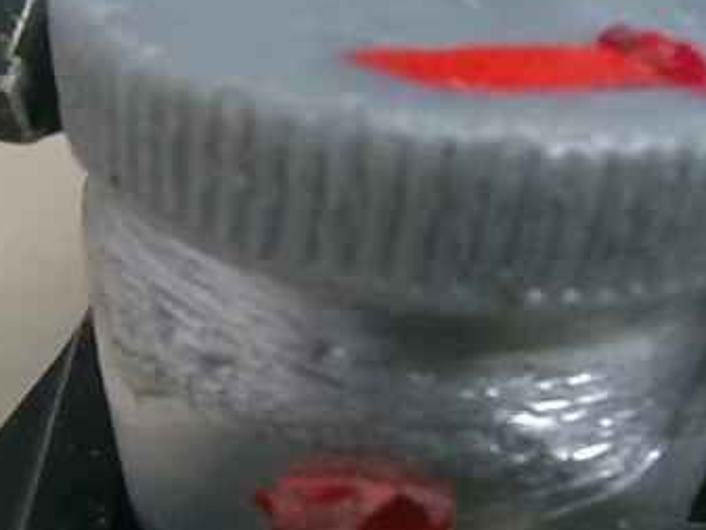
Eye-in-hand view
How far from the camera would you say the jar near (405, 432) is? Tell me briefly.
It's roughly 5.4 centimetres from the lens.
If I'm looking through this camera, how far away is the spot at pixel (114, 403)? Tell me briefly.
It's 6.0 centimetres away.
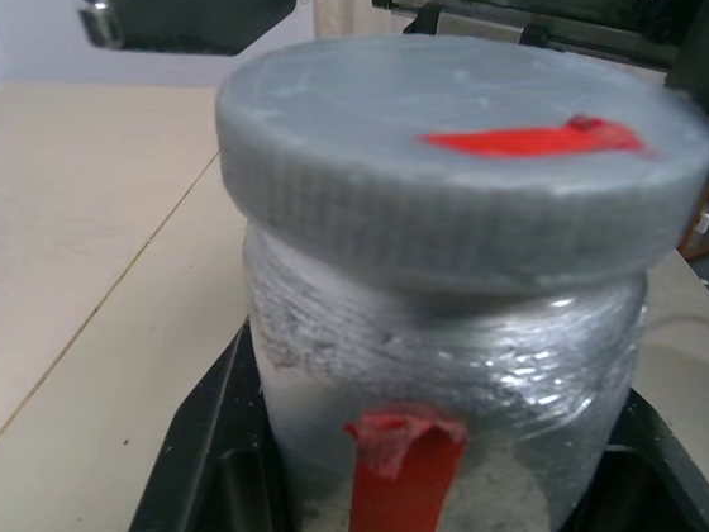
How far from the camera would you say the spot at pixel (281, 119) is? Tell me briefly.
It's roughly 5.8 centimetres from the lens.
If I'm looking through this camera, how far away is the spot at pixel (98, 274)? Tell me briefly.
It's 32.8 centimetres away.
